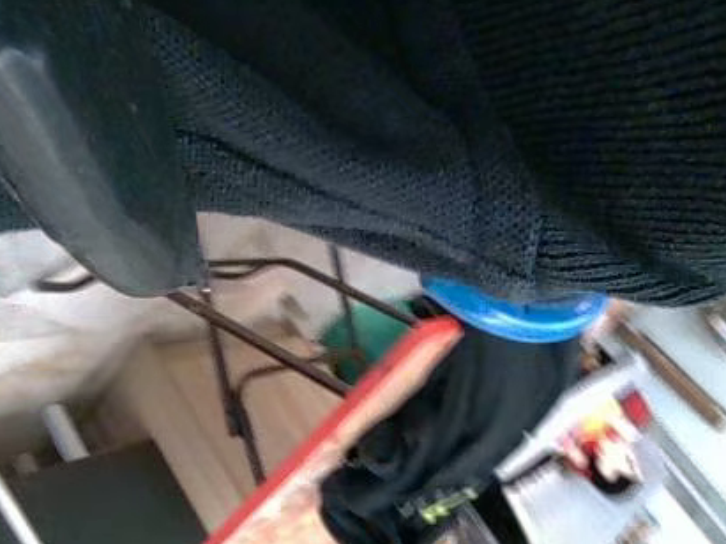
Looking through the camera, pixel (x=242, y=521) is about 94.8 cm away.
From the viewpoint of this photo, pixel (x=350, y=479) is 97.3 cm away.
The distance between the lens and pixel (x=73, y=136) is 6.3 cm.
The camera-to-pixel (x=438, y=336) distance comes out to 77.8 cm.
